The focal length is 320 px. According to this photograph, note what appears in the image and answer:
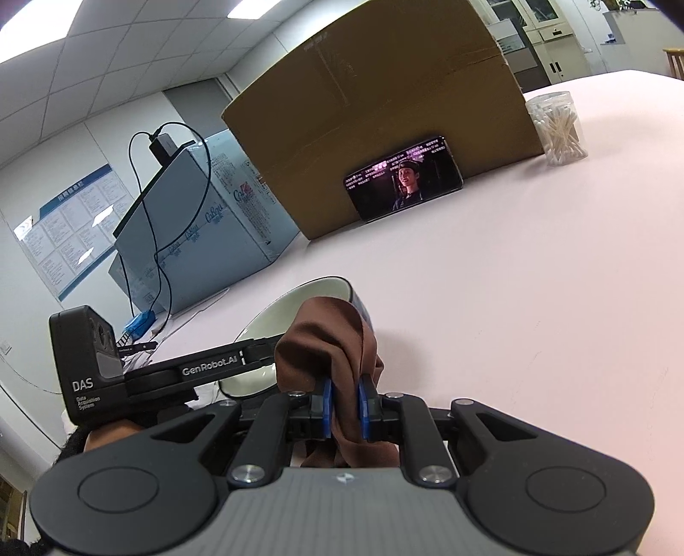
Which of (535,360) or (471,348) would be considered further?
(471,348)

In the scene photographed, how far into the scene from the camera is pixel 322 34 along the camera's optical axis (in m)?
0.33

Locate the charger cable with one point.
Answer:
[145, 205]

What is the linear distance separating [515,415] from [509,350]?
4.5cm

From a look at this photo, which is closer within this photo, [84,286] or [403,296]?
[403,296]

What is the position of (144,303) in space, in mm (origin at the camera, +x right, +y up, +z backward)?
(-699, -4, -975)

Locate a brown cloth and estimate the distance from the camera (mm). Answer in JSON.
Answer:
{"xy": [329, 338], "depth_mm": 130}

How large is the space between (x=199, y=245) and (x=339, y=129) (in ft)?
1.34

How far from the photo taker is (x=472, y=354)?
7.33 inches

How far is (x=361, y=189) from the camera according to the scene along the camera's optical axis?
472 mm

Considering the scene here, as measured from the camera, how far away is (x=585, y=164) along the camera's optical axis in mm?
261

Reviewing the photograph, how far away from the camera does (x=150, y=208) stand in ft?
2.07

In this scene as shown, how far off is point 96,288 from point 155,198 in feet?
7.76

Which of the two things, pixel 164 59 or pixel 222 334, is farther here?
pixel 164 59

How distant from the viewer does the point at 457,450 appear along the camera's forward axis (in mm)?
79

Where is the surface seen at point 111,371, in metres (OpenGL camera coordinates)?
(-0.175, -0.052, -0.192)

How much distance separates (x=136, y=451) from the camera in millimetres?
54

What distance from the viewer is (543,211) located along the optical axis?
0.821 feet

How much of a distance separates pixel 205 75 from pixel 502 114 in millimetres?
4620
